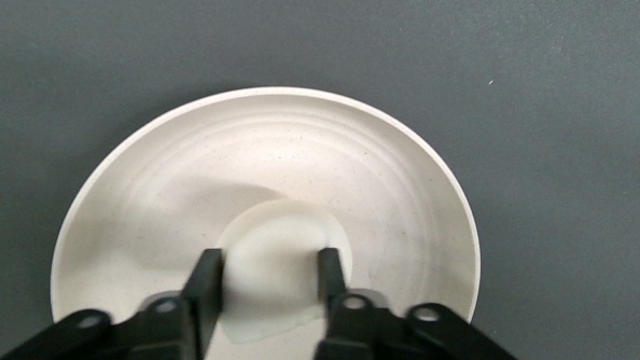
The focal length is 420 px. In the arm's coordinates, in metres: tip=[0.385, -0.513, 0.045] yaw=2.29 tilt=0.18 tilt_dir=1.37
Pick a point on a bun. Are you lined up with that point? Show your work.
Bun: at (275, 246)
Where the gripper would land: (272, 289)
Gap right in the image ≈ 0.001 m
Gap up in the image ≈ 0.023 m
Image right, in the arm's axes = (cos(yaw), sin(yaw)) = (cos(2.29), sin(2.29)) = (-0.659, 0.752)
Image up, in the arm's axes = (-sin(yaw), cos(yaw)) = (-0.752, -0.659)
Move = gap right · image right + gap up · image up = 0.001 · (-0.659, 0.752) + 0.023 · (-0.752, -0.659) = (-0.018, -0.014) m
Target = tip + move = (0.385, -0.513) + (-0.018, -0.014) = (0.367, -0.527) m
Length of the move = √((-0.018)² + (-0.014)²) = 0.023 m
Lined up (within 0.02 m)? 0.023 ≥ 0.02, so no
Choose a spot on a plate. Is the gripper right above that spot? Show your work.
Plate: at (167, 181)
Where the gripper would land: (272, 289)
Gap right in the image ≈ -0.045 m
Gap up in the image ≈ 0.032 m
Image right, in the arm's axes = (cos(yaw), sin(yaw)) = (cos(2.29), sin(2.29)) = (-0.659, 0.752)
Image up, in the arm's axes = (-sin(yaw), cos(yaw)) = (-0.752, -0.659)
Move = gap right · image right + gap up · image up = -0.045 · (-0.659, 0.752) + 0.032 · (-0.752, -0.659) = (0.006, -0.055) m
Target = tip + move = (0.385, -0.513) + (0.006, -0.055) = (0.391, -0.568) m
Length of the move = √(0.006² + (-0.055)²) = 0.055 m
Lined up (within 0.02 m)? 0.055 ≥ 0.02, so no
